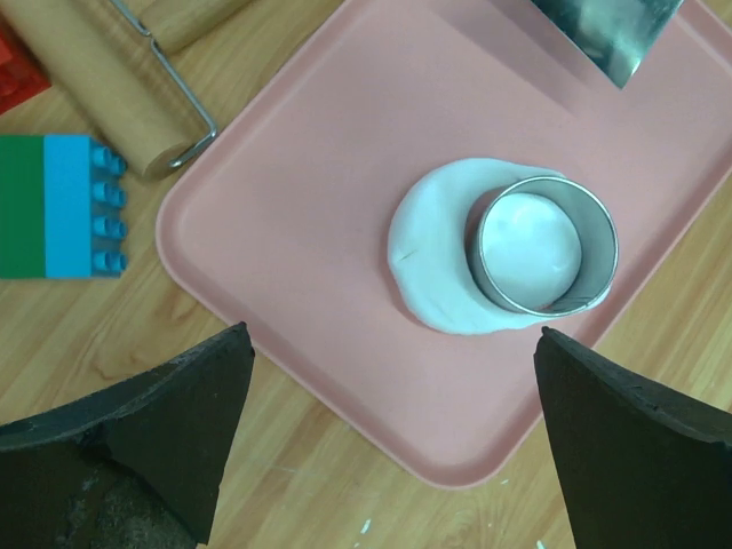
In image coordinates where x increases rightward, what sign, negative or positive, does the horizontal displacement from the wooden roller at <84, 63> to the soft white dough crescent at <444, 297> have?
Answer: positive
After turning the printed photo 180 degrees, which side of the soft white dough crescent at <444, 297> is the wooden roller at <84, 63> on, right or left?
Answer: right
